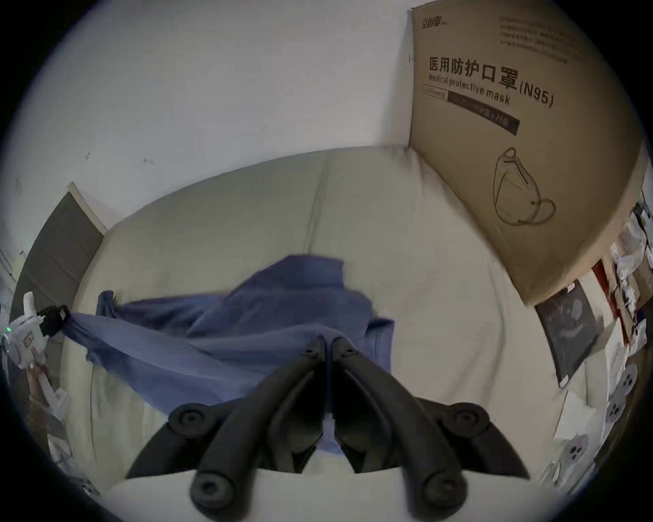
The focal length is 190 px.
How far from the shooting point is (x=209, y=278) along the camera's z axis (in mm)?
284

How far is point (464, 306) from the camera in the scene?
212 millimetres

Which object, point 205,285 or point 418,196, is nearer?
point 205,285

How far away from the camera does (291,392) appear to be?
6.3 centimetres

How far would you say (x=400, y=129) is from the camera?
509 mm

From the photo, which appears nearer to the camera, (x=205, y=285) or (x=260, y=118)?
(x=205, y=285)

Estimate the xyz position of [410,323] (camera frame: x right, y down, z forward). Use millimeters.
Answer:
(101, 75, 211)

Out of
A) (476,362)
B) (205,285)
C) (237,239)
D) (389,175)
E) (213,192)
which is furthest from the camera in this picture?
(213,192)

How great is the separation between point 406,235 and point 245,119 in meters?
0.546

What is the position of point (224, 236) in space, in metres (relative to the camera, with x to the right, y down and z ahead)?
(-0.198, -0.048, 0.341)

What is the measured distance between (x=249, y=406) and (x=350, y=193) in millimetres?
383

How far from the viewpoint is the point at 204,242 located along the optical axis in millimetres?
340

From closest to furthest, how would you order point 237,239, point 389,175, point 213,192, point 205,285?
1. point 205,285
2. point 237,239
3. point 389,175
4. point 213,192

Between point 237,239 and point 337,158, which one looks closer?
point 237,239

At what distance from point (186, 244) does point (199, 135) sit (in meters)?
0.386

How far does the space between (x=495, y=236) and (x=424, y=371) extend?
28.3cm

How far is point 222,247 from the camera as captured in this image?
1.059 feet

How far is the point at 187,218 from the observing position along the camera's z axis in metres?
0.408

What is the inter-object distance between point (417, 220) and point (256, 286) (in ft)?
0.940

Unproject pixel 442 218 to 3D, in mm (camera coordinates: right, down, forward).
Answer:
(215, -79, 311)

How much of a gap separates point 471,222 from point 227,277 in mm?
450

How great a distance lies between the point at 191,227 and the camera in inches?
14.98

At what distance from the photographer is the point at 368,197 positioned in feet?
1.185
